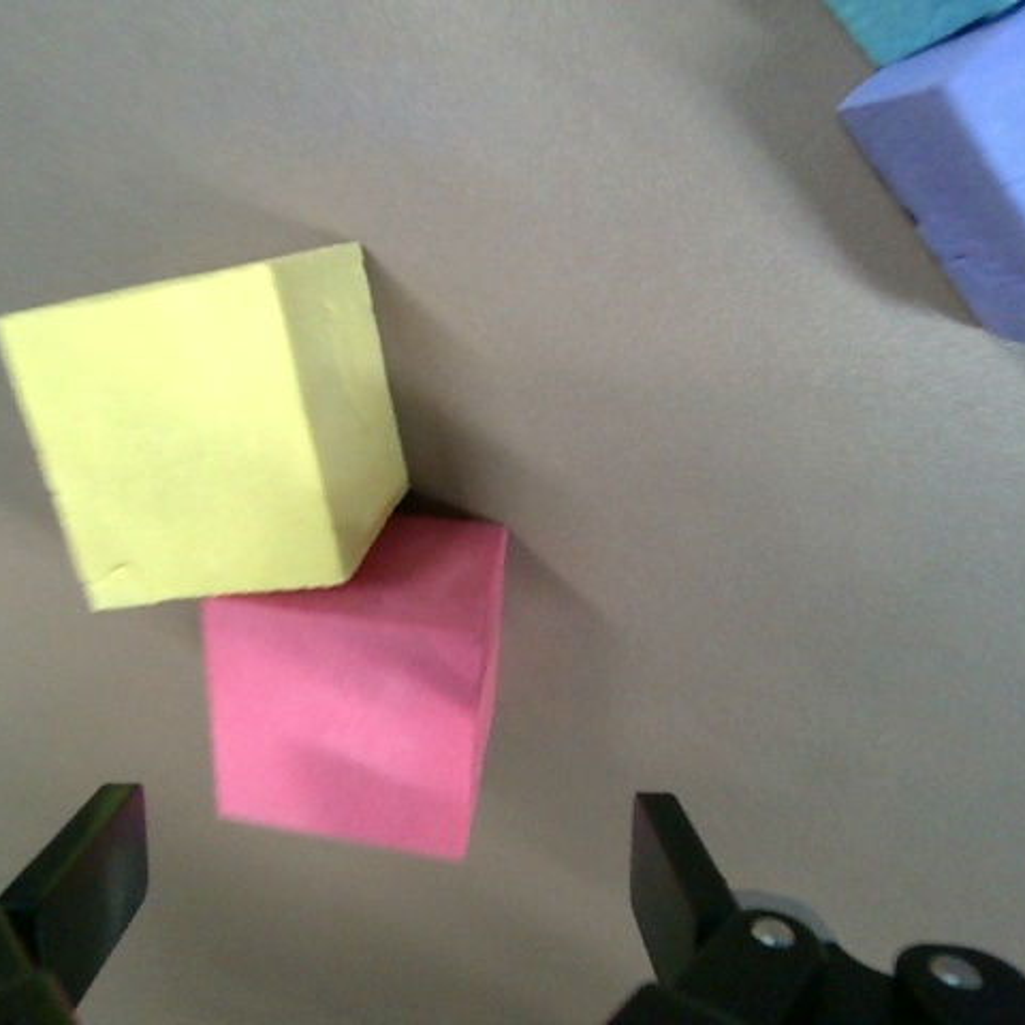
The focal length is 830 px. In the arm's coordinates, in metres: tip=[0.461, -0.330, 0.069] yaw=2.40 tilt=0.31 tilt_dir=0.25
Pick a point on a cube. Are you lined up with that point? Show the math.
Cube: pixel (210, 411)
Going straight down, the gripper lands at: (406, 787)
Offset right in the image ≈ -0.035 m
Offset up in the image ≈ 0.082 m
Image right, in the arm's axes = (cos(yaw), sin(yaw)) = (cos(2.40), sin(2.40)) = (-0.737, 0.675)
Image up, in the arm's axes = (-sin(yaw), cos(yaw)) = (-0.675, -0.737)
Move = offset right · image right + offset up · image up = -0.035 · (-0.737, 0.675) + 0.082 · (-0.675, -0.737) = (-0.030, -0.084) m
Target = tip + move = (0.461, -0.330) + (-0.030, -0.084) = (0.431, -0.414) m
Distance to move = √((-0.030)² + (-0.084)²) = 0.089 m
Lined up (within 0.02 m)? 0.089 ≥ 0.02, so no
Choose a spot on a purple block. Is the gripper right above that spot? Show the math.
Purple block: pixel (987, 129)
Going straight down, the gripper lands at: (406, 787)
Offset right in the image ≈ 0.092 m
Offset up in the image ≈ 0.126 m
Image right, in the arm's axes = (cos(yaw), sin(yaw)) = (cos(2.40), sin(2.40)) = (-0.737, 0.675)
Image up, in the arm's axes = (-sin(yaw), cos(yaw)) = (-0.675, -0.737)
Move = offset right · image right + offset up · image up = 0.092 · (-0.737, 0.675) + 0.126 · (-0.675, -0.737) = (-0.153, -0.031) m
Target = tip + move = (0.461, -0.330) + (-0.153, -0.031) = (0.308, -0.361) m
Distance to move = √((-0.153)² + (-0.031)²) = 0.156 m
Lined up (within 0.02 m)? 0.156 ≥ 0.02, so no
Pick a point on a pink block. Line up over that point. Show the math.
Pink block: pixel (347, 692)
Going straight down, the gripper lands at: (406, 787)
Offset right in the image ≈ -0.012 m
Offset up in the image ≈ 0.023 m
Image right, in the arm's axes = (cos(yaw), sin(yaw)) = (cos(2.40), sin(2.40)) = (-0.737, 0.675)
Image up, in the arm's axes = (-sin(yaw), cos(yaw)) = (-0.675, -0.737)
Move = offset right · image right + offset up · image up = -0.012 · (-0.737, 0.675) + 0.023 · (-0.675, -0.737) = (-0.007, -0.025) m
Target = tip + move = (0.461, -0.330) + (-0.007, -0.025) = (0.454, -0.355) m
Distance to move = √((-0.007)² + (-0.025)²) = 0.026 m
Lined up to begin with (within 0.02 m)? 0.026 ≥ 0.02, so no
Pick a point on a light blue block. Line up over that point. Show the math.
Light blue block: pixel (897, 33)
Going straight down, the gripper lands at: (406, 787)
Offset right in the image ≈ 0.088 m
Offset up in the image ≈ 0.145 m
Image right, in the arm's axes = (cos(yaw), sin(yaw)) = (cos(2.40), sin(2.40)) = (-0.737, 0.675)
Image up, in the arm's axes = (-sin(yaw), cos(yaw)) = (-0.675, -0.737)
Move = offset right · image right + offset up · image up = 0.088 · (-0.737, 0.675) + 0.145 · (-0.675, -0.737) = (-0.163, -0.047) m
Target = tip + move = (0.461, -0.330) + (-0.163, -0.047) = (0.298, -0.377) m
Distance to move = √((-0.163)² + (-0.047)²) = 0.170 m
Lined up to begin with (within 0.02 m)? 0.170 ≥ 0.02, so no
